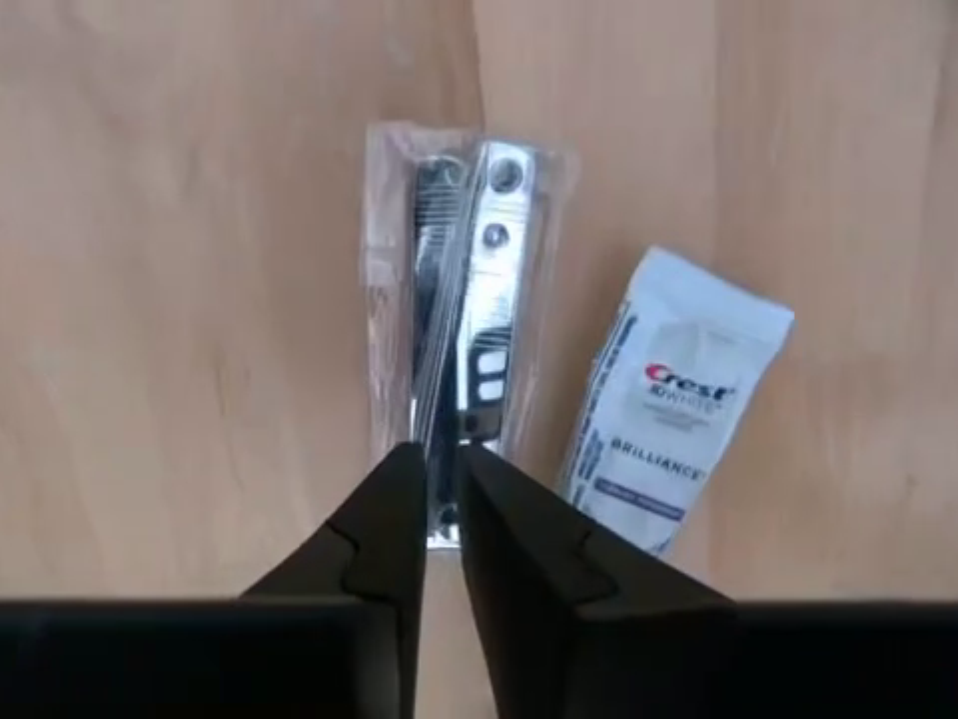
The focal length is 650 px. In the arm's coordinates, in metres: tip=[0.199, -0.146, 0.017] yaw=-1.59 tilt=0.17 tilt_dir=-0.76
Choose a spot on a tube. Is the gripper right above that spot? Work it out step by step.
Tube: pixel (673, 400)
Where the gripper would land: (422, 437)
Error right in the image ≈ 0.050 m
Error up in the image ≈ 0.007 m
Image right, in the arm's axes = (cos(yaw), sin(yaw)) = (cos(-1.59), sin(-1.59)) = (-0.019, -1.000)
Image up, in the arm's axes = (-sin(yaw), cos(yaw)) = (1.000, -0.019)
Move = error right × image right + error up × image up = 0.050 × (-0.019, -1.000) + 0.007 × (1.000, -0.019) = (0.006, -0.050) m
Goal = tip + move = (0.199, -0.146) + (0.006, -0.050) = (0.205, -0.196) m
Length of the move = √(0.006² + (-0.050)²) = 0.050 m
Lined up (within 0.02 m)? 0.050 ≥ 0.02, so no
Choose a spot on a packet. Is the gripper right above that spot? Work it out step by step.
Packet: pixel (464, 300)
Where the gripper would land: (422, 437)
Error right in the image ≈ 0.007 m
Error up in the image ≈ 0.027 m
Image right, in the arm's axes = (cos(yaw), sin(yaw)) = (cos(-1.59), sin(-1.59)) = (-0.019, -1.000)
Image up, in the arm's axes = (-sin(yaw), cos(yaw)) = (1.000, -0.019)
Move = error right × image right + error up × image up = 0.007 × (-0.019, -1.000) + 0.027 × (1.000, -0.019) = (0.027, -0.008) m
Goal = tip + move = (0.199, -0.146) + (0.027, -0.008) = (0.226, -0.154) m
Length of the move = √(0.027² + (-0.008)²) = 0.028 m
Lined up (within 0.02 m)? 0.028 ≥ 0.02, so no
